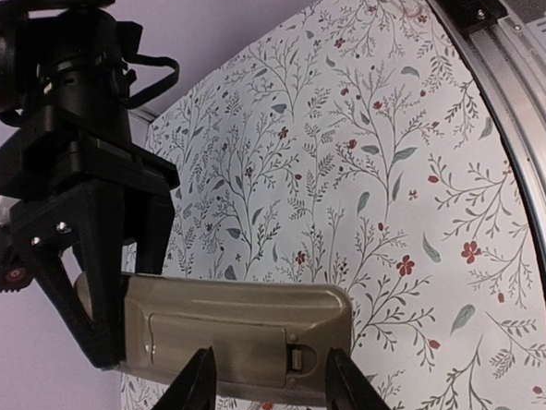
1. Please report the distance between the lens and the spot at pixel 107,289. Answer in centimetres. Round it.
It's roughly 11cm from the lens.
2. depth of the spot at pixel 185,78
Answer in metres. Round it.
The depth is 0.73m.
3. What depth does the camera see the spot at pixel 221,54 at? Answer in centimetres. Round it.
67cm or so.
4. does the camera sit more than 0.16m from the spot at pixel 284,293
no
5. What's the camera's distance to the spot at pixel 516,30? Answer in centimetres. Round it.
About 24cm.
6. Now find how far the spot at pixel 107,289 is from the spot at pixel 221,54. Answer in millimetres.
Roughly 677mm in a straight line.
